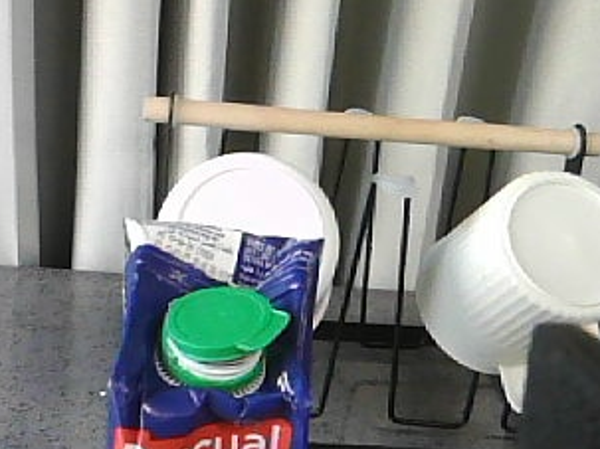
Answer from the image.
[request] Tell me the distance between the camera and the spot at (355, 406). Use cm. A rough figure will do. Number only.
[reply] 57
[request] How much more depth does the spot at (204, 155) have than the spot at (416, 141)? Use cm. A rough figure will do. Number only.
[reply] 13
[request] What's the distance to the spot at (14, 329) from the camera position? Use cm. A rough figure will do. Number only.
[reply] 61
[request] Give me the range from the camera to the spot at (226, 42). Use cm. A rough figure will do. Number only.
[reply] 64
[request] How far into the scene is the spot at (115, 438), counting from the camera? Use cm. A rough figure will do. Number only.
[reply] 26
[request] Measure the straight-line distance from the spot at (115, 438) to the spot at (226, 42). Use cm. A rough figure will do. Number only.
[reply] 42
